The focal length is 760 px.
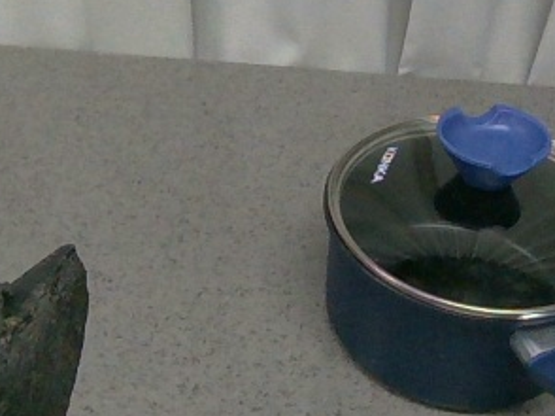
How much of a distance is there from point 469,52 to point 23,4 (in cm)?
42.5

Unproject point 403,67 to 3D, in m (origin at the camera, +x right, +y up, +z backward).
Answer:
(0.121, 0.135, -0.709)

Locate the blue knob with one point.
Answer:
[493,140]

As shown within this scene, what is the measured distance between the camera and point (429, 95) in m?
0.688

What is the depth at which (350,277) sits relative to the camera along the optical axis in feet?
1.331

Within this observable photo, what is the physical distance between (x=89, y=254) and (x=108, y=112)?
7.04 inches

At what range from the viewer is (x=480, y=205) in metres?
0.422

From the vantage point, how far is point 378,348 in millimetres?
414

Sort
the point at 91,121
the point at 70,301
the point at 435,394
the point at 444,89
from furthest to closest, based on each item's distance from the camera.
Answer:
the point at 444,89 > the point at 91,121 > the point at 435,394 > the point at 70,301

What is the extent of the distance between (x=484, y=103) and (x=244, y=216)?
272 millimetres

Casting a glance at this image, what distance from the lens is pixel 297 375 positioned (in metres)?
0.441

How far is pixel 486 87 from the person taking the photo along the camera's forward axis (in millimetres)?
703

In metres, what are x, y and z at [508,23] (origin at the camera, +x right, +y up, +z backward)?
(0.215, 0.171, -0.677)

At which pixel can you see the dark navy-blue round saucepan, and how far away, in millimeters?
[418,345], 391 millimeters

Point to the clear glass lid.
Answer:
(540, 250)

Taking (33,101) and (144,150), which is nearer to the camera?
(144,150)

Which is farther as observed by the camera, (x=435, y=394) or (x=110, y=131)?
(x=110, y=131)

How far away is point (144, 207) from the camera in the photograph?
1.820 ft

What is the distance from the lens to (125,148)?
613mm

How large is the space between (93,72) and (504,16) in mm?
387
